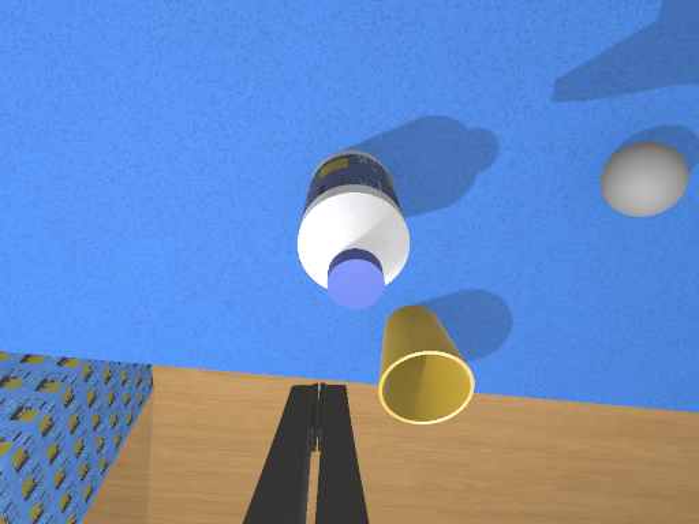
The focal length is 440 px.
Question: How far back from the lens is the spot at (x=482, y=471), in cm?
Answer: Approximately 168.1 cm.

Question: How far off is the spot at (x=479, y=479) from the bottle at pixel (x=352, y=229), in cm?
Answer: Approximately 176.2 cm.

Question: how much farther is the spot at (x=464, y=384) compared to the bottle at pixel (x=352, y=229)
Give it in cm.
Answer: Approximately 12.5 cm.

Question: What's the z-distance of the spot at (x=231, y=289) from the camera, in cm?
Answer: Approximately 41.1 cm.

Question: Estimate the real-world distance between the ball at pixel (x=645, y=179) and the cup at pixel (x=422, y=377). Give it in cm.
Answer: Approximately 24.0 cm.

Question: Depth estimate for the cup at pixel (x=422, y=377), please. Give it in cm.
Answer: Approximately 41.3 cm.

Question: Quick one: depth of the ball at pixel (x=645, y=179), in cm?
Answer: Approximately 31.5 cm.

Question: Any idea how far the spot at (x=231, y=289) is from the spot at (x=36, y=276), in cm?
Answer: Approximately 17.6 cm.

